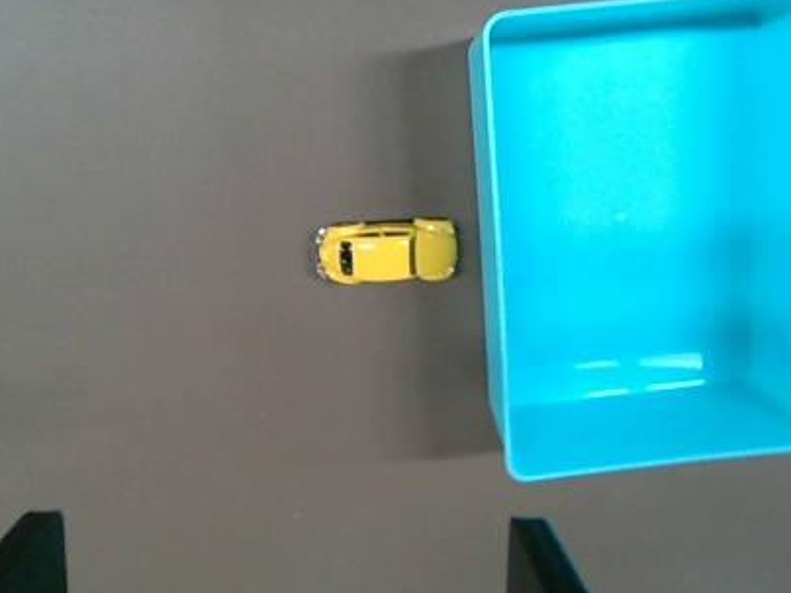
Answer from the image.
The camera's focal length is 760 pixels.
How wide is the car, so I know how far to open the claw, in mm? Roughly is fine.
46 mm

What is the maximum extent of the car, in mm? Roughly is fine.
106 mm

